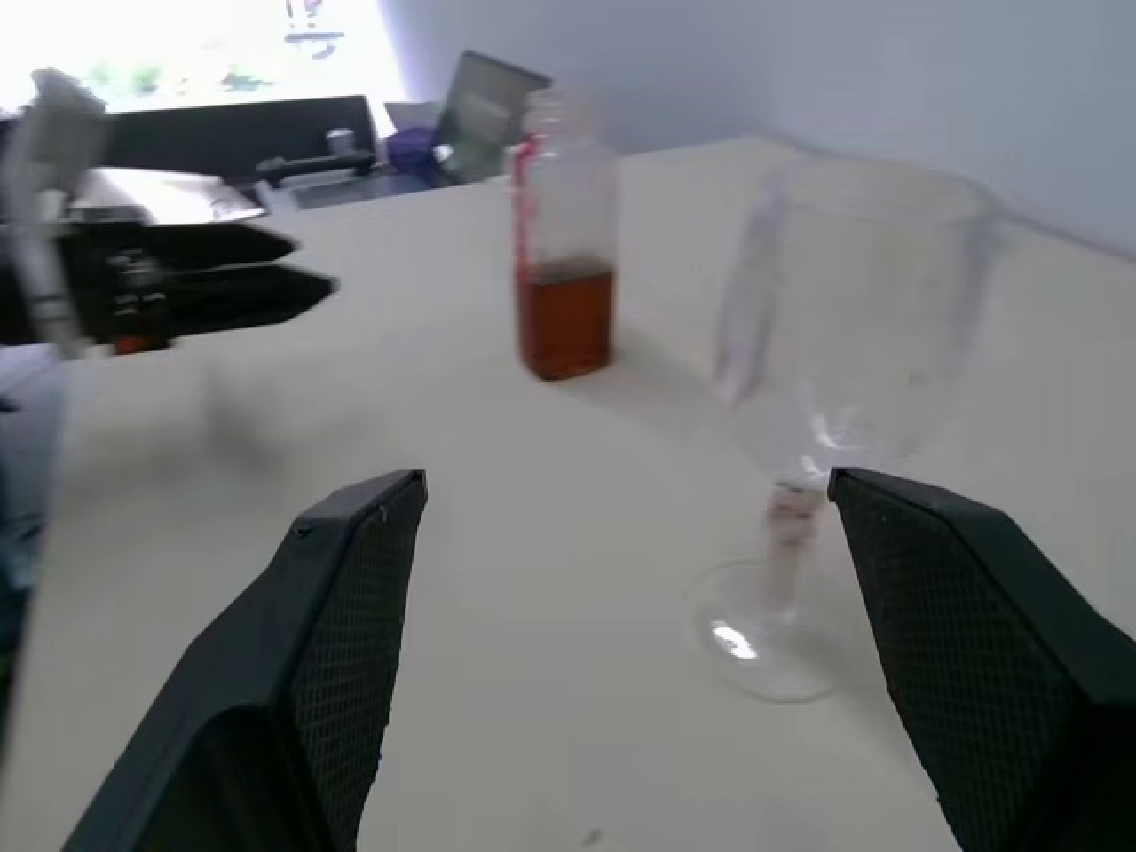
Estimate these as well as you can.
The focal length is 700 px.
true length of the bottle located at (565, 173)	16 centimeters
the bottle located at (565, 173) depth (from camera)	37 centimeters
